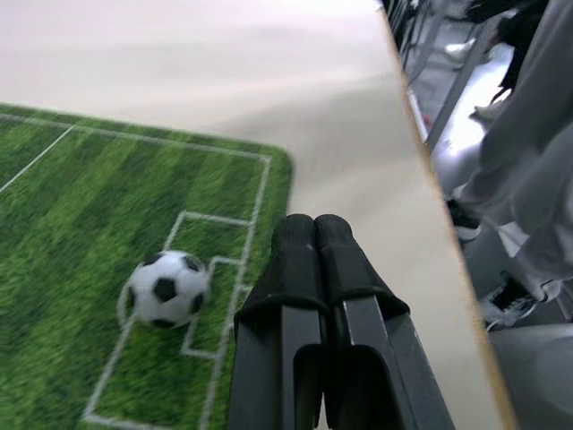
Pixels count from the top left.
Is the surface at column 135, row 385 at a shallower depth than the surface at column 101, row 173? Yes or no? yes
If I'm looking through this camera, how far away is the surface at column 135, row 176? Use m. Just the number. 0.170
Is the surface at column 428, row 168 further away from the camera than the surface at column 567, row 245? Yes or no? no
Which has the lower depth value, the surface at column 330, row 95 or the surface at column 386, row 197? surface at column 386, row 197
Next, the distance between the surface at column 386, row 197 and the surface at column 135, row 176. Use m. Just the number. 0.122
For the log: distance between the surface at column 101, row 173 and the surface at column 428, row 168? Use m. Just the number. 0.170
